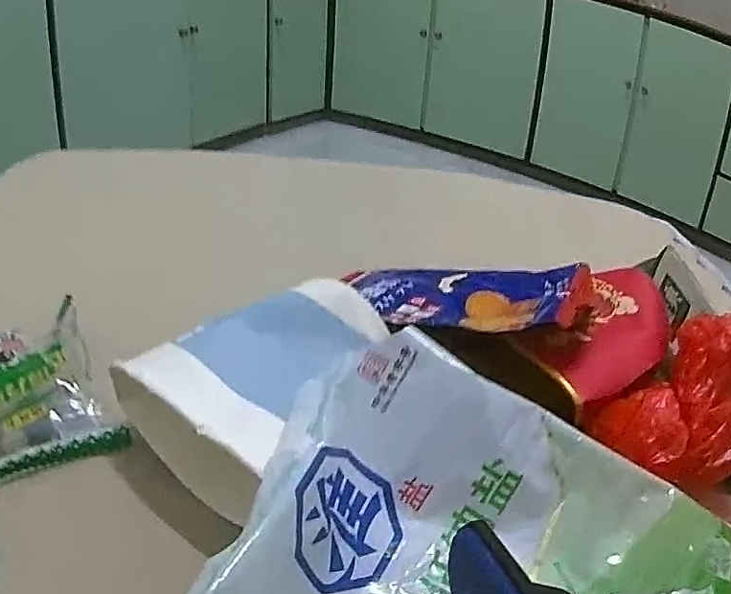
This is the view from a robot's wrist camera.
What's the range from the camera to pixel <615, 195>?
A: 4.29 metres
B: 2.01 metres
C: 9.16 metres
D: 19.57 metres
=> B
Which is further into the scene, pixel <498, 50> or pixel <598, 234>?
A: pixel <598, 234>
B: pixel <498, 50>
=> B
Depth to pixel <132, 98>, please.
A: 0.87 metres
B: 2.85 metres
C: 1.57 metres
D: 0.48 metres
=> C
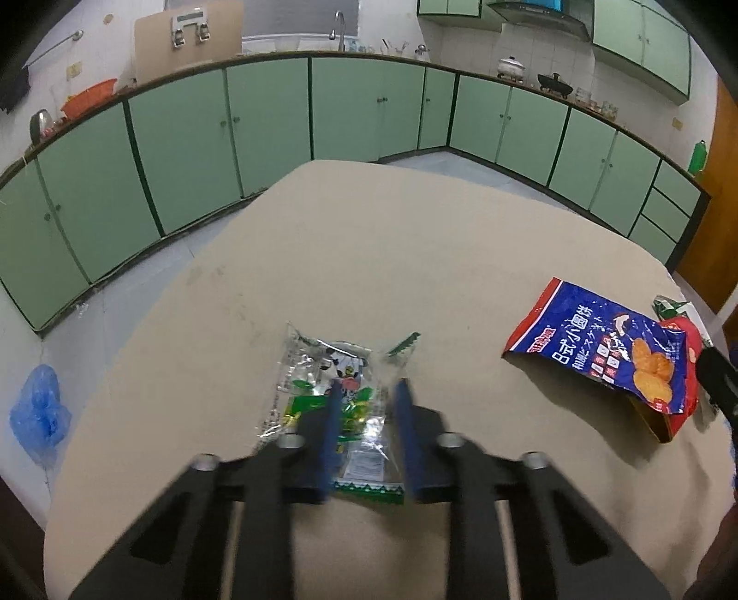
What's the range from the camera to pixel <459, 113>?
A: 1.73 metres
B: 3.41 metres
C: 6.74 metres
=> A
Which is further into the scene, pixel <344, 106> or pixel <193, 206>?
A: pixel <193, 206>
B: pixel <344, 106>
=> B
Depth to pixel <333, 135>, please.
A: 1.29 metres
B: 2.61 metres
=> A
